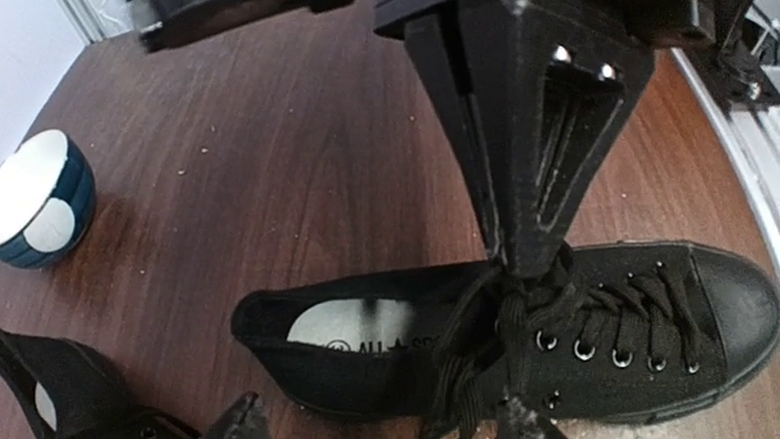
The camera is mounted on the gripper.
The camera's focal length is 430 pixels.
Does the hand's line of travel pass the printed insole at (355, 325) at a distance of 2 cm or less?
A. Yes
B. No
B.
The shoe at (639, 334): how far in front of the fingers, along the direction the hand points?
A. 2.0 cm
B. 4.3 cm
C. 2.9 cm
B.
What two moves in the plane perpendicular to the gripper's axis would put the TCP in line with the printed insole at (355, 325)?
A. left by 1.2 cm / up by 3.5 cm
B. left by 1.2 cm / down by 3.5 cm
B.
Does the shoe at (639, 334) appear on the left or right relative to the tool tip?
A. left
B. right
B.
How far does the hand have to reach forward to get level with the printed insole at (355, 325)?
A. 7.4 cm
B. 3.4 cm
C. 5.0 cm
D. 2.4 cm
A.
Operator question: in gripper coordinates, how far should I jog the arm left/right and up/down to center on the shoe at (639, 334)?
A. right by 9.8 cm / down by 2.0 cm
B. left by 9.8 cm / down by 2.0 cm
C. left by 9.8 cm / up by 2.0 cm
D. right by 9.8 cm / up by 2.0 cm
A.
